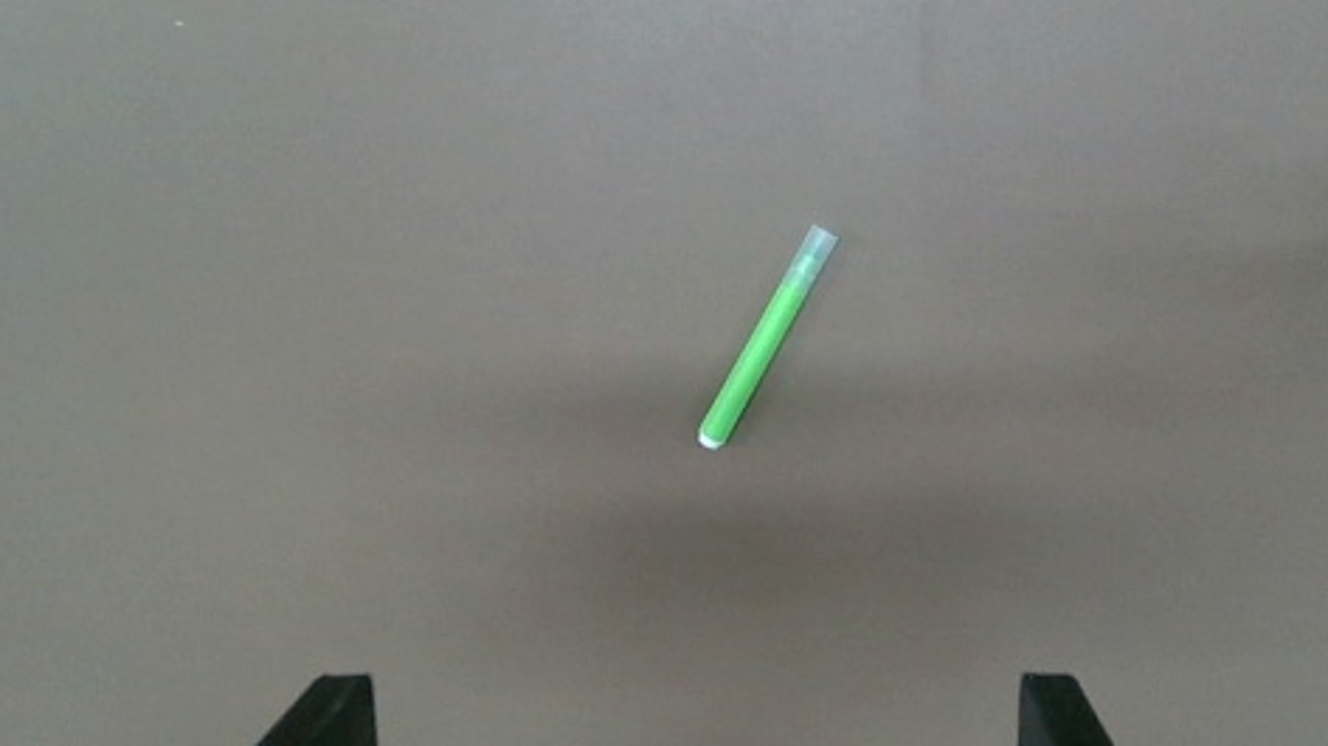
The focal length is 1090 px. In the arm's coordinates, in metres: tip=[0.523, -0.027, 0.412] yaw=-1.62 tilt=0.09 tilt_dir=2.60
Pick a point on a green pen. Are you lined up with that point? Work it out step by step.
Green pen: at (775, 322)
Where the gripper would land: (783, 268)
Offset right in the picture ≈ -0.005 m
Offset up in the picture ≈ -0.027 m
Picture right, in the arm's axes = (cos(yaw), sin(yaw)) = (cos(-1.62), sin(-1.62)) = (-0.049, -0.999)
Picture up, in the arm's axes = (-sin(yaw), cos(yaw)) = (0.999, -0.049)
Move = offset right × picture right + offset up × picture up = -0.005 × (-0.049, -0.999) + (-0.027) × (0.999, -0.049) = (-0.027, 0.006) m
Goal = tip + move = (0.523, -0.027) + (-0.027, 0.006) = (0.496, -0.021) m
Distance to move = √((-0.027)² + 0.006²) = 0.028 m
Lined up (within 0.02 m)? 0.028 ≥ 0.02, so no
